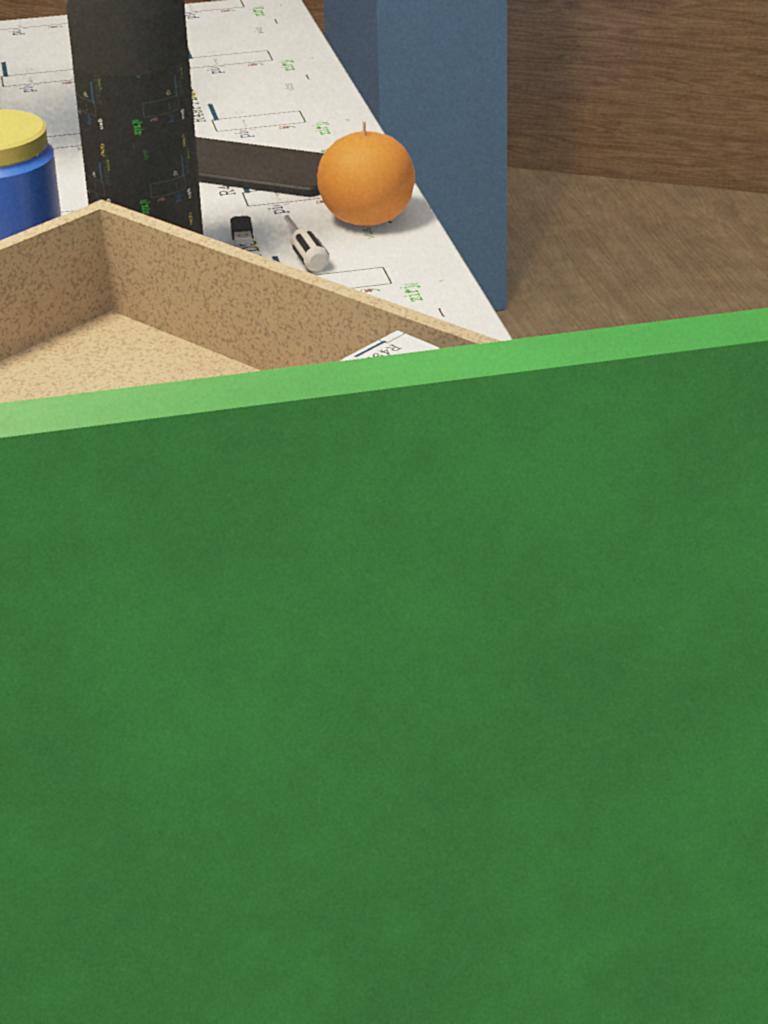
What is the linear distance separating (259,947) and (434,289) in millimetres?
766

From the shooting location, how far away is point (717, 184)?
383.3 centimetres

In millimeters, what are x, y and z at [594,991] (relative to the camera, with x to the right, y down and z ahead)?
(72, 163, 689)

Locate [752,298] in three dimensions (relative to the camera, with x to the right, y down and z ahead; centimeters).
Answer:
(62.3, -36.1, 341.9)

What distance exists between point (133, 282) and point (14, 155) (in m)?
0.128

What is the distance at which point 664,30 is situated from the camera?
12.200 ft

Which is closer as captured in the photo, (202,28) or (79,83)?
(79,83)

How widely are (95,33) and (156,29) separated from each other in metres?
0.038

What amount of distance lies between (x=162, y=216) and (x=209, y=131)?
12.00 inches

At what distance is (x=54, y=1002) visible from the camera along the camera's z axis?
2.099ft

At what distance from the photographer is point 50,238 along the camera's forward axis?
4.167 ft

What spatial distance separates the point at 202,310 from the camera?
1.265 metres

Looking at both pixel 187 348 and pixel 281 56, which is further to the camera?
pixel 281 56

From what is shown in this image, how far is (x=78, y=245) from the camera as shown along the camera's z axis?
4.232 ft

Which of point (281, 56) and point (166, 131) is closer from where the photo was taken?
point (166, 131)

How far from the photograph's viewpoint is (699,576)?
2.000ft

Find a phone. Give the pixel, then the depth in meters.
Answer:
[258,167], 1.530 meters

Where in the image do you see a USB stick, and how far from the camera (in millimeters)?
[241,229], 1429 millimeters

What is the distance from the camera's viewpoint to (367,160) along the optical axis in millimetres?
1407
